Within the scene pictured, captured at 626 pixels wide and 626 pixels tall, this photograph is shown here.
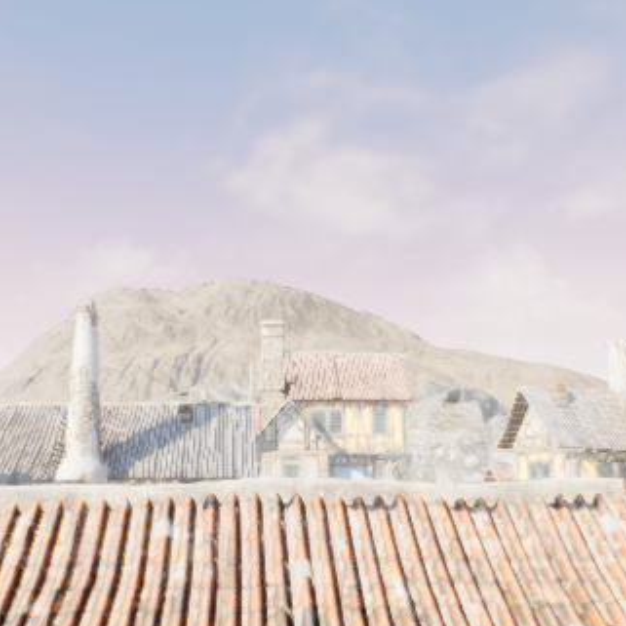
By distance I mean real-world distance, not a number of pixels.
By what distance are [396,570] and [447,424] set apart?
70.6 meters

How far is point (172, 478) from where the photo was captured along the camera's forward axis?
21397 millimetres

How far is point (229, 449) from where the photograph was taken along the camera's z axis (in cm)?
2308

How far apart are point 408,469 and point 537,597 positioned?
225ft

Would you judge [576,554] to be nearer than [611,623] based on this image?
No

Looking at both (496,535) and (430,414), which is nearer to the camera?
(496,535)

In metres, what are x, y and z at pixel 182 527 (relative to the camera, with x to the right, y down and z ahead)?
(-1.10, 1.83, 4.96)

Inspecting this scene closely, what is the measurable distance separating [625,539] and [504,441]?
1092 inches

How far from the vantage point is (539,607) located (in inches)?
182

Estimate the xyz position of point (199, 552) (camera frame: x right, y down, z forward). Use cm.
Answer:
(-92, 198, 479)

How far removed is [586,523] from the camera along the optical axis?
544 cm

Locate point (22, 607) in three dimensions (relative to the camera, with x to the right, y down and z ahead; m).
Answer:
(-2.12, 2.16, 4.16)

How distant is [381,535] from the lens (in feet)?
16.7

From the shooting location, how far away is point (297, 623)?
14.2 ft

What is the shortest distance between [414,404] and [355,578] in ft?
245

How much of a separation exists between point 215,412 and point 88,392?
5.61 m

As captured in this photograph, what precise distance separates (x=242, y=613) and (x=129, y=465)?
18.8 metres

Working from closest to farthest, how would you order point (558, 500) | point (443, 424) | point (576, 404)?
point (558, 500), point (576, 404), point (443, 424)

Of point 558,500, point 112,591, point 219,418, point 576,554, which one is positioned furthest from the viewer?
point 219,418

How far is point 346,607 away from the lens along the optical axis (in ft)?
14.7

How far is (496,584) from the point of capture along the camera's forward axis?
4741mm

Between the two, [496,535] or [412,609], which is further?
[496,535]

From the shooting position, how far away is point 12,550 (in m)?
4.65
